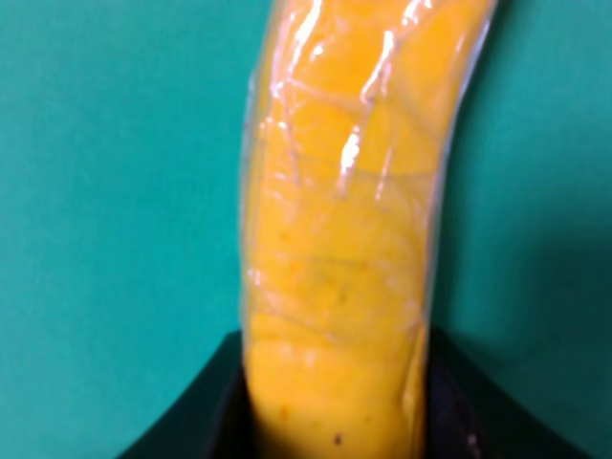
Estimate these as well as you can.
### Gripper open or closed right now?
It looks partly open, with the dark fingers apart on either side of the yellow-orange item.

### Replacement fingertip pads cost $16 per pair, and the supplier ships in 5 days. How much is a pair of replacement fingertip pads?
A pair of replacement fingertip pads costs $16.

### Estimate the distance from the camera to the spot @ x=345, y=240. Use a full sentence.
The estimated depth of the spot @ x=345, y=240 from the camera is 92 millimeters.

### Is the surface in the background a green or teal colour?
Yes, it's teal green.

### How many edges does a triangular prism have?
A triangular prism has 9 edges.

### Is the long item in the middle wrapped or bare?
It's wrapped in clear, shiny plastic.

